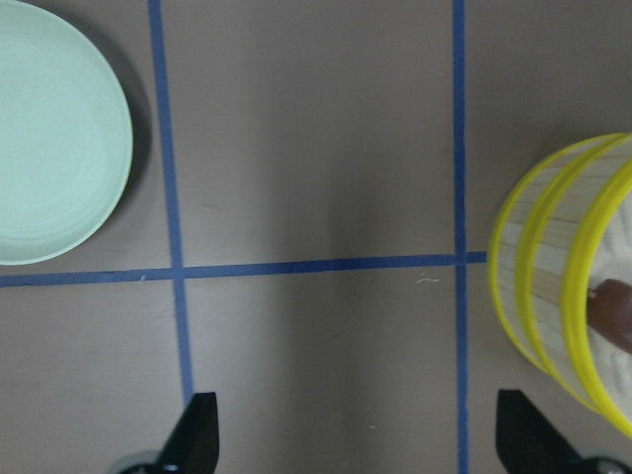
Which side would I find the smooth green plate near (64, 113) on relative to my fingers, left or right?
Horizontally, the smooth green plate near (64, 113) is offset from the gripper to the left.

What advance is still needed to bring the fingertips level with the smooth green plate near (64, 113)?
Ignoring sideways offset, the smooth green plate near (64, 113) is ahead of the fingertips along the gripper's axis by 0.222 meters.

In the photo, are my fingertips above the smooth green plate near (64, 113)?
No.

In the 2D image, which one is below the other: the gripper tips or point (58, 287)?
In the 2D image, the gripper tips are below point (58, 287).

